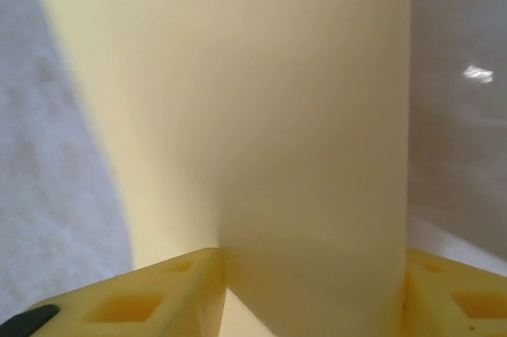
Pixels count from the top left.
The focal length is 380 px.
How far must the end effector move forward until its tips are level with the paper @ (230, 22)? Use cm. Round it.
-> 3 cm
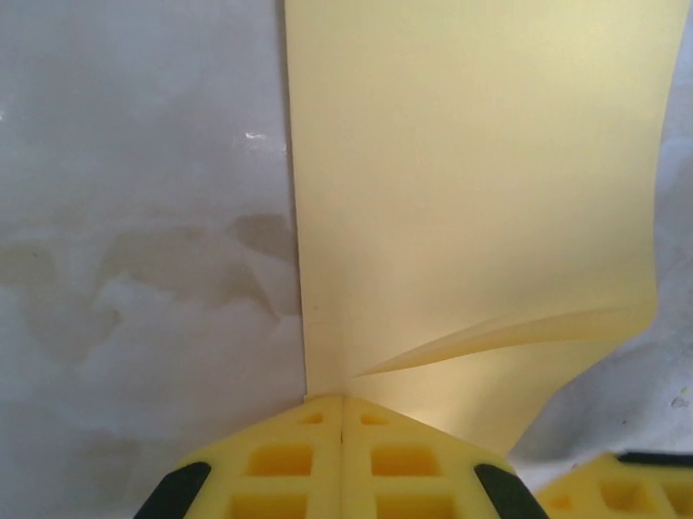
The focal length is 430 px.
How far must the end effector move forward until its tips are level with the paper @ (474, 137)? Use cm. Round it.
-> 2 cm
